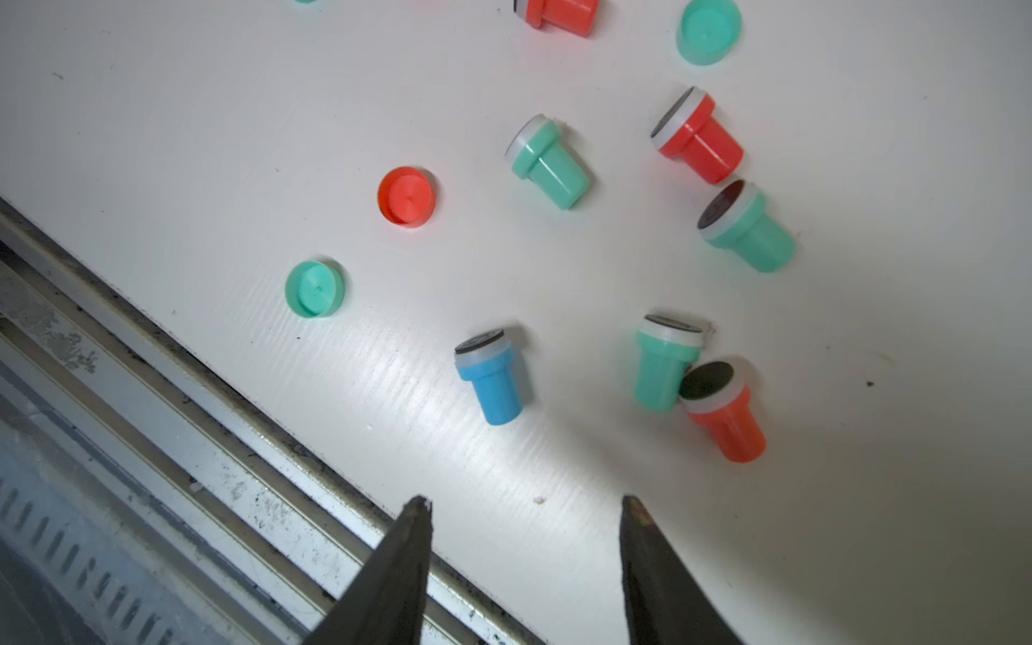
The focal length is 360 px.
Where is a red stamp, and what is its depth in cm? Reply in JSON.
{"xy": [723, 413], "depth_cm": 14.6}
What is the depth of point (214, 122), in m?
0.20
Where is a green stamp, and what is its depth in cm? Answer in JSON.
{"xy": [664, 363], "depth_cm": 14.8}
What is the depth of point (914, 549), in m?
0.16
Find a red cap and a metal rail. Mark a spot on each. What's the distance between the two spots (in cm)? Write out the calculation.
Red cap: pixel (406, 195), depth ~ 18.2 cm
Metal rail: pixel (167, 446), depth ~ 19.1 cm
Gap in the image plane ~ 17.8 cm
Depth gap = 19.1 - 18.2 = 0.9 cm
Distance = sqrt(gap in the image plane**2 + depth gap**2) = sqrt(17.8**2 + 0.9**2) = 17.8 cm
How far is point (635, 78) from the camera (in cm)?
17.6
